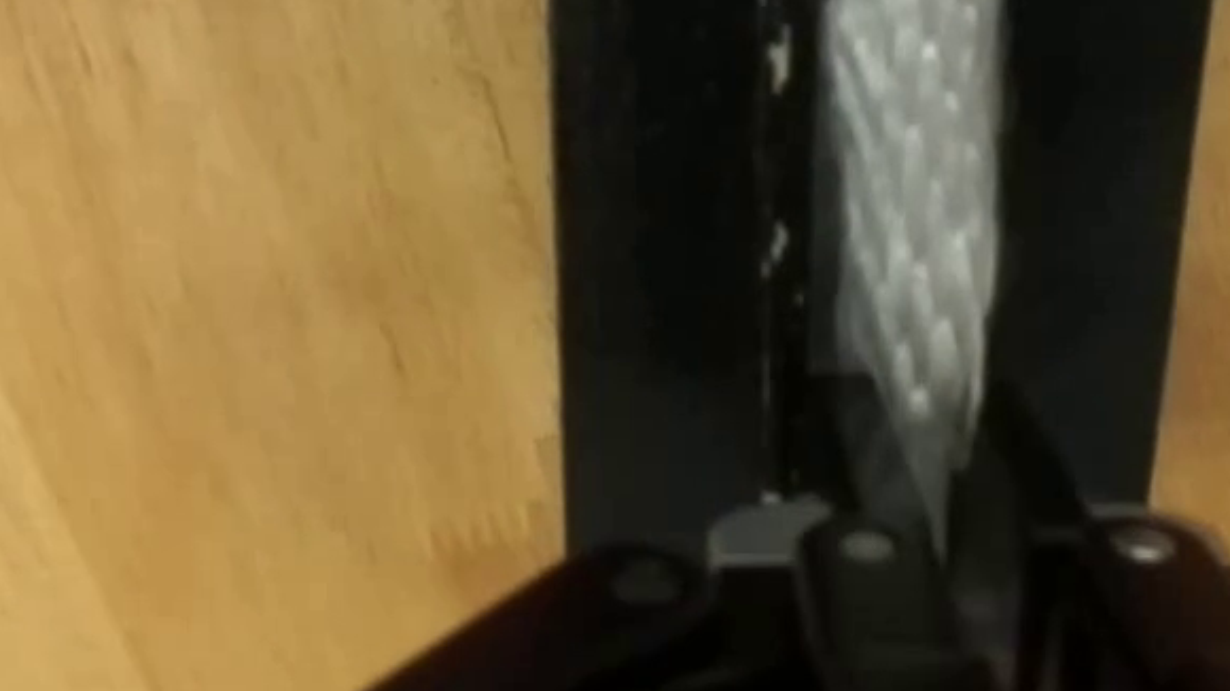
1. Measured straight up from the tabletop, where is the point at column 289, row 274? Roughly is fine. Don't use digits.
Zero centimetres
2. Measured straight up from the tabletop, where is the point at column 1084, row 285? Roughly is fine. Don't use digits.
Six centimetres
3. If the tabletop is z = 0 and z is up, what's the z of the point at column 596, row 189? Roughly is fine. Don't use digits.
Six centimetres
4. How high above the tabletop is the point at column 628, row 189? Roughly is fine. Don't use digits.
Six centimetres
